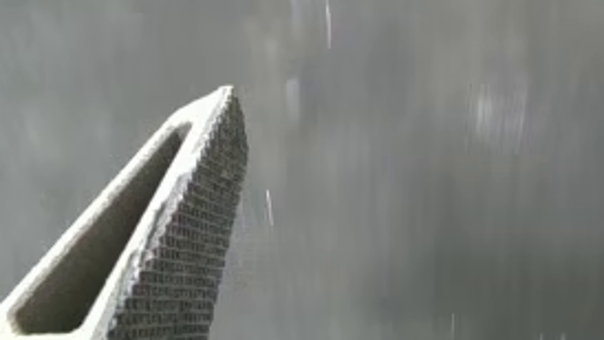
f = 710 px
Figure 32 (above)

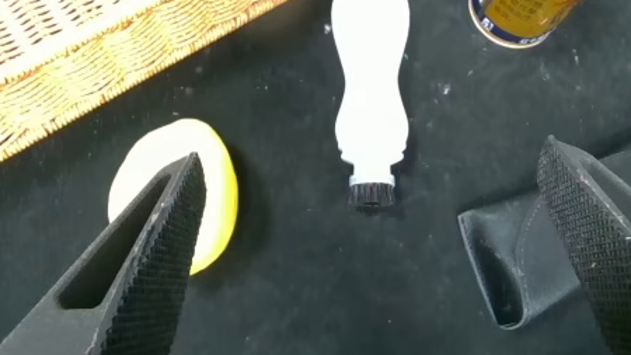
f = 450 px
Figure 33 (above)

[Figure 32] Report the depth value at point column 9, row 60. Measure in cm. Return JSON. {"answer_cm": 29.8}
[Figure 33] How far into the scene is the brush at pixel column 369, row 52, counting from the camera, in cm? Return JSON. {"answer_cm": 27.7}
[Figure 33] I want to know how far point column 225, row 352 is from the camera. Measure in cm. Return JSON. {"answer_cm": 26.1}
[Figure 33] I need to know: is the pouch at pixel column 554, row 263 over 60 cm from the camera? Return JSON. {"answer": false}
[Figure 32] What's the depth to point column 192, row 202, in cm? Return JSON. {"answer_cm": 10.5}
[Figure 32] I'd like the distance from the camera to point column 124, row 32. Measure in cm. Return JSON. {"answer_cm": 29.2}
